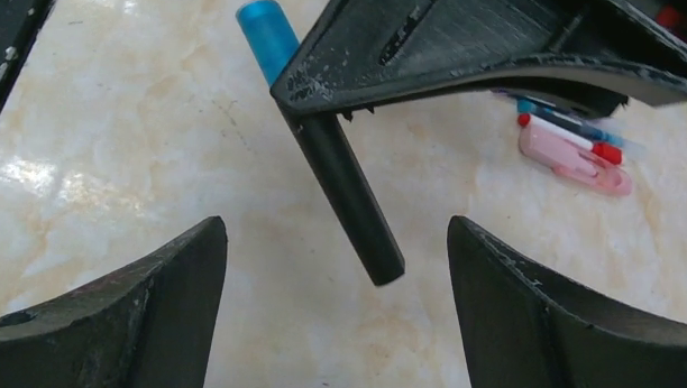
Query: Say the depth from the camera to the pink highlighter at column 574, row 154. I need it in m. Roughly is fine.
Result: 0.36 m.
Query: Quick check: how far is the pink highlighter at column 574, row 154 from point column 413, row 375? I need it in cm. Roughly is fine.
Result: 20 cm.
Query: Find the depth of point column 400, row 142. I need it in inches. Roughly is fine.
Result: 12 in.
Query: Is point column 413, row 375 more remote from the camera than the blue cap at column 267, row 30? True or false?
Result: True.
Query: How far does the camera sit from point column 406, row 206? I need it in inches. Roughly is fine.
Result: 12 in.
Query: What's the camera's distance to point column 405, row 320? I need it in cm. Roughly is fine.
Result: 28 cm.
